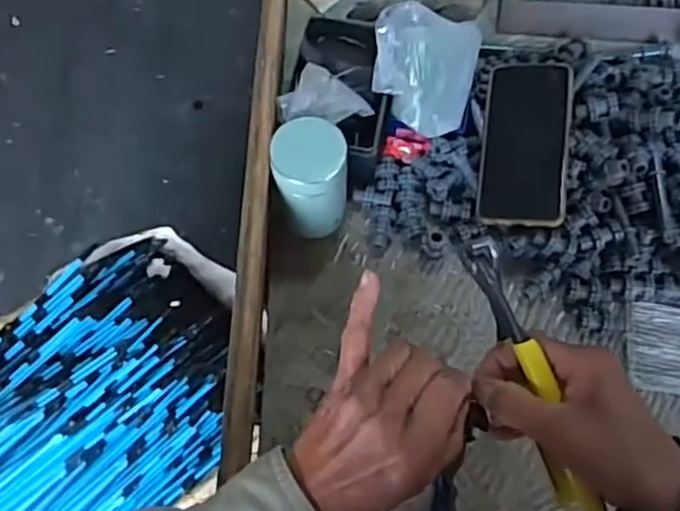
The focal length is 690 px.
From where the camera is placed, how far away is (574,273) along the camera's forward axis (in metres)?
0.623

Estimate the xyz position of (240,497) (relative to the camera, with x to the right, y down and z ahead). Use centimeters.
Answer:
(-5.3, 12.8, 36.5)

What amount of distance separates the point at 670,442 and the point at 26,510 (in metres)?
0.527

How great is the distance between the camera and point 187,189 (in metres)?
1.465

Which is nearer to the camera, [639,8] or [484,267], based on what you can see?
[484,267]

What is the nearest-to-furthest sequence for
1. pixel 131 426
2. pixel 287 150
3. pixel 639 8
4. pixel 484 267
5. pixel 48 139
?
pixel 484 267
pixel 287 150
pixel 131 426
pixel 639 8
pixel 48 139

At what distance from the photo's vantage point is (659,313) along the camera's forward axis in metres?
0.621

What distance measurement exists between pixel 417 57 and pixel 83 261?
15.33 inches

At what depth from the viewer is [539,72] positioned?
2.111ft

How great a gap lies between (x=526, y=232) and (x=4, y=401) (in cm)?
50.2

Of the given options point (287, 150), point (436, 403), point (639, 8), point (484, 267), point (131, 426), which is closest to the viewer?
point (436, 403)

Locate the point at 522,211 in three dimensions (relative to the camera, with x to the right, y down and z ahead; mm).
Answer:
(163, -39, 617)

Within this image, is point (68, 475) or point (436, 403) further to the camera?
point (68, 475)

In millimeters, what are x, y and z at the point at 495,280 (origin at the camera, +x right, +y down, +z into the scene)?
(88, 14, 389)

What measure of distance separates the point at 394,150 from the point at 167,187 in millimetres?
899

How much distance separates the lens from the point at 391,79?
0.617 metres

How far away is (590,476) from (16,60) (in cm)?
157.9

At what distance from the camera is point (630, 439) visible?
0.341 m

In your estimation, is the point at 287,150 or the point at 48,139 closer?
the point at 287,150

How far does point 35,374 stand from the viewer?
653 mm

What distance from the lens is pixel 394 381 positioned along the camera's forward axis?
1.177 feet

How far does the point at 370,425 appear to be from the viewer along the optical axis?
34.1cm

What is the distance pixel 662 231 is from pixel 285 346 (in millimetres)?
352
